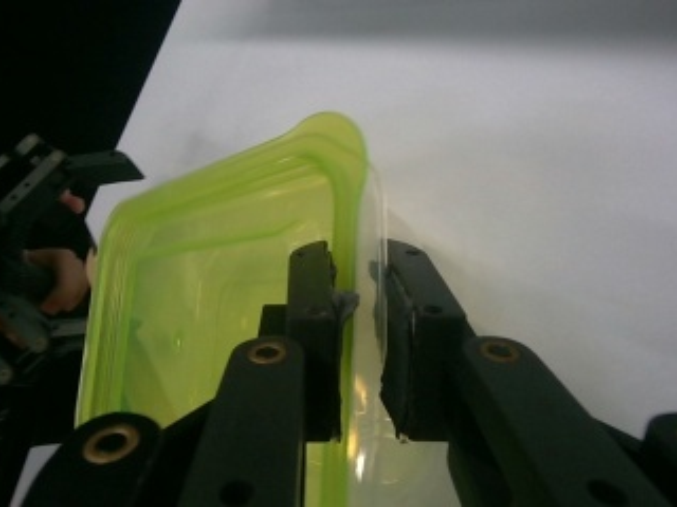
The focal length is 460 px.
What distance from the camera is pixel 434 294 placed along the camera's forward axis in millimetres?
84

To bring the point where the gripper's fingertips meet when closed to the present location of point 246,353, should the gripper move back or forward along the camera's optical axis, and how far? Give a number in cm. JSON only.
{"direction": "back", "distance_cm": 4.2}

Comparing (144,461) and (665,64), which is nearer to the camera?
(144,461)

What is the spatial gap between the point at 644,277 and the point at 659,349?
1.6cm

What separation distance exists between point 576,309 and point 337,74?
0.15m

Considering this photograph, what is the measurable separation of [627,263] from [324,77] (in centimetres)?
16.1

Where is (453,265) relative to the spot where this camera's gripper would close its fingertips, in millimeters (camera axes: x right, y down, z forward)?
(33, -3, 33)

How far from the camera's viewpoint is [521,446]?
5.3 centimetres

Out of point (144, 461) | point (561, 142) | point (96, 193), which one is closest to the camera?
point (144, 461)

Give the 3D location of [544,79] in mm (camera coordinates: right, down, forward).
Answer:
(61, -52, 140)

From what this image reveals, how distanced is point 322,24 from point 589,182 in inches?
6.67

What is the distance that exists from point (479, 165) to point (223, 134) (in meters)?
0.19

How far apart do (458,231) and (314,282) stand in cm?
7.3

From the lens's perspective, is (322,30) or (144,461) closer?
(144,461)

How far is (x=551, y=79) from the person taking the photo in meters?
0.14

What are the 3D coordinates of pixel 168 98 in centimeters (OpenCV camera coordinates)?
(-14.4, -13.1, 38.0)

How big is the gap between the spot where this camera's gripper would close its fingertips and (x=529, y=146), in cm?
7.0

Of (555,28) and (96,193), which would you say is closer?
(555,28)

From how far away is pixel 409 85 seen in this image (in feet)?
0.59

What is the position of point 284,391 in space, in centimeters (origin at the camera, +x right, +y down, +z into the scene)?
(-0.7, 1.9, 6.2)

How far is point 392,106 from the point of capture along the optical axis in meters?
0.18

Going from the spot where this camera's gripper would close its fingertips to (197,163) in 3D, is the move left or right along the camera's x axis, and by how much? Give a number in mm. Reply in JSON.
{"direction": "left", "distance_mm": 97}

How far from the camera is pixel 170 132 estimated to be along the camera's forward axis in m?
0.35

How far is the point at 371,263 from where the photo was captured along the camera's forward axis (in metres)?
0.10

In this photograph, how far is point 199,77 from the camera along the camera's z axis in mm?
342

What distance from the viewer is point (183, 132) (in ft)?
1.10

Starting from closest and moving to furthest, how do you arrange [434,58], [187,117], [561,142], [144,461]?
[144,461]
[561,142]
[434,58]
[187,117]
